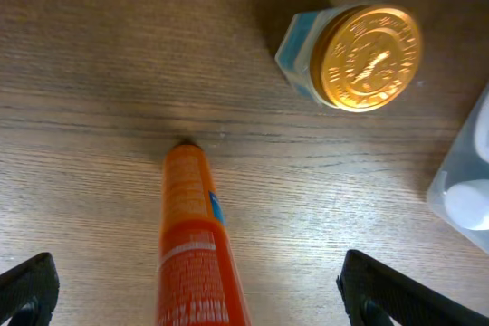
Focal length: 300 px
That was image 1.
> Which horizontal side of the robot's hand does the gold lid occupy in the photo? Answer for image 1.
right
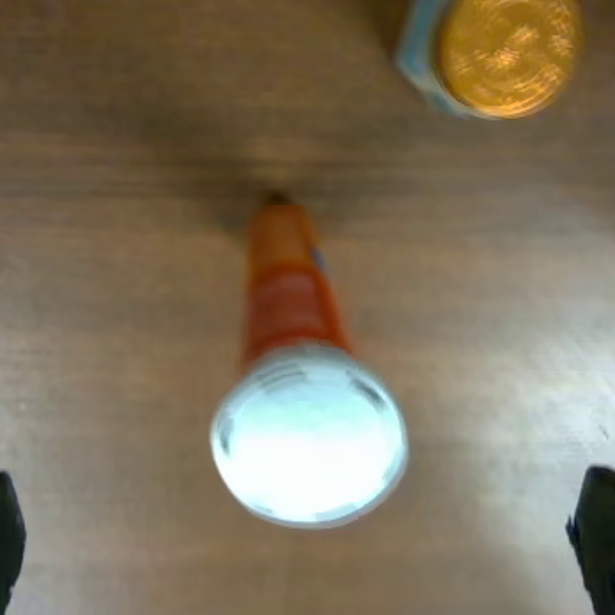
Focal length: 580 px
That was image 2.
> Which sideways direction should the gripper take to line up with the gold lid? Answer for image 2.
right
